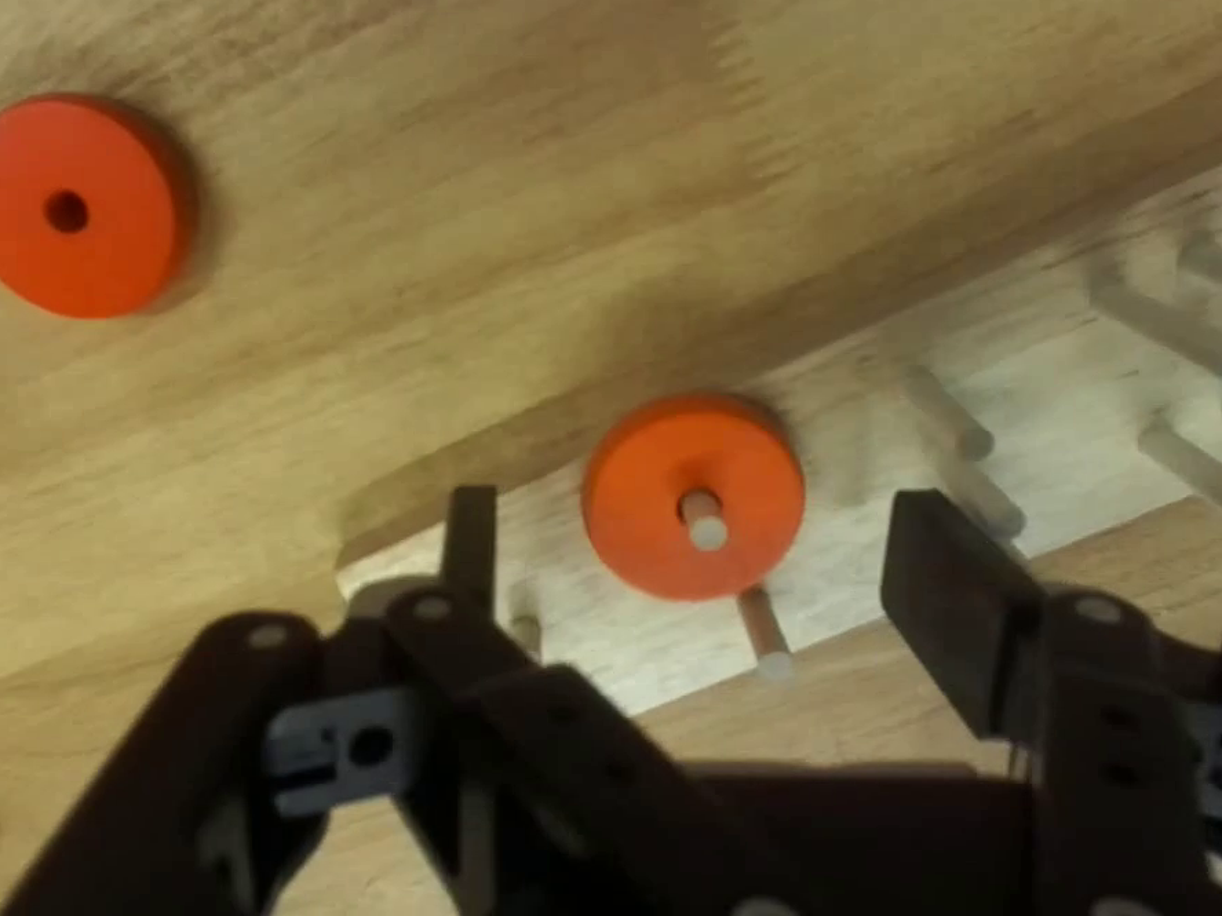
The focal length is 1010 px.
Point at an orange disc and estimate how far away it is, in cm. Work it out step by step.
Position in the image: (653, 543)
Opposite edges: (581, 510), (803, 485)
Apparent size = sqrt((803 - 581)**2 + (510 - 485)**2) = 223 px
Actual size ~ 3.8 cm
Depth = focal length * actual size / apparent size = 1010 * 3.8 / 223 = 17.2 cm
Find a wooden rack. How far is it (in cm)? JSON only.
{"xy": [641, 661], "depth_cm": 19.4}
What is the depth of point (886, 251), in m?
0.174
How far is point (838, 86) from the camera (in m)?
0.165
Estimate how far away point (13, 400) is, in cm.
19.1
